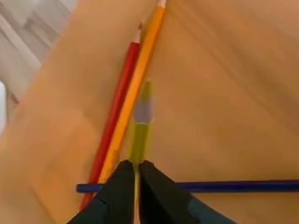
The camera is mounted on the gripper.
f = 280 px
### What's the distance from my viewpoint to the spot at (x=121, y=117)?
It's 0.212 m away.

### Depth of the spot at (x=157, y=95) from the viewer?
Approximately 0.210 m.

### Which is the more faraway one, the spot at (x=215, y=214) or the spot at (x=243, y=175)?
The spot at (x=243, y=175) sits farther back.

